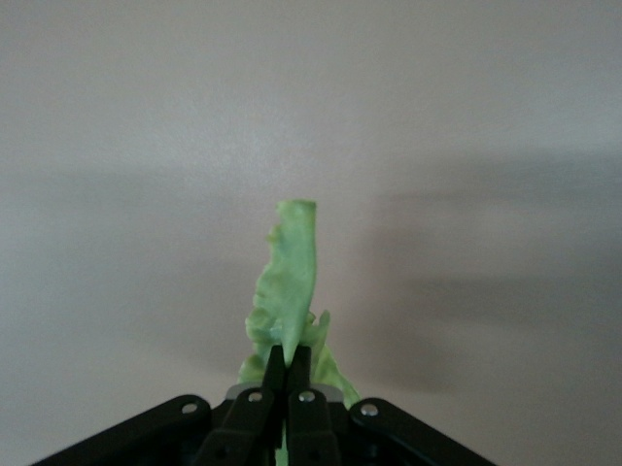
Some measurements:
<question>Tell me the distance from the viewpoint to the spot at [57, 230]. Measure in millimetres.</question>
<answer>318 millimetres</answer>
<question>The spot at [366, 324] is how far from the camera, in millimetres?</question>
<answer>284 millimetres</answer>
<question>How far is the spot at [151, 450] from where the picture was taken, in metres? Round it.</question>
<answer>0.10 metres</answer>
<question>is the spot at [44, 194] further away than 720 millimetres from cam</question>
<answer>No</answer>
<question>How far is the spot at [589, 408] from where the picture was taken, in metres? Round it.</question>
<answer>0.27 metres</answer>
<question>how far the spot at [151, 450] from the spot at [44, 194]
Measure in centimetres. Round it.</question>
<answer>30 centimetres</answer>
